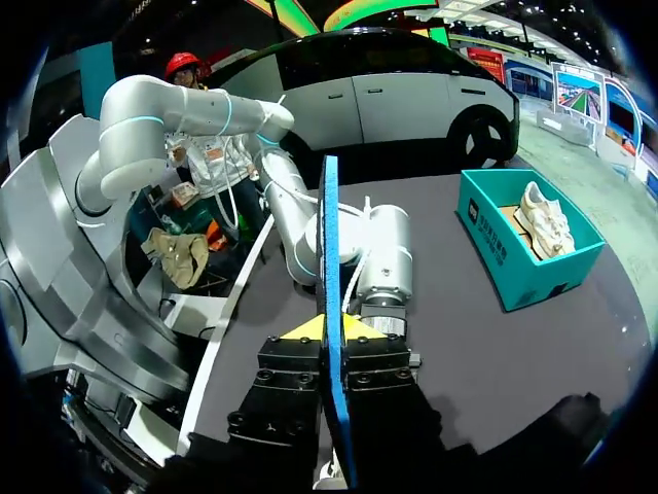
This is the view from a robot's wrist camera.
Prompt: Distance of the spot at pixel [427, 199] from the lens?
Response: 68.7 centimetres

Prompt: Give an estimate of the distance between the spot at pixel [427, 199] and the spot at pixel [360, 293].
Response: 49.3 centimetres

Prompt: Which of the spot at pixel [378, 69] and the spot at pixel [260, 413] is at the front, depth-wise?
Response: the spot at pixel [260, 413]

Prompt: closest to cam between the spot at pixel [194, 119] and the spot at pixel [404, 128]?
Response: the spot at pixel [194, 119]

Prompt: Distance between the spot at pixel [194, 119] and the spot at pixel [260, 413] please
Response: 42.8 centimetres

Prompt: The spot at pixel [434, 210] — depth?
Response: 63.0 centimetres

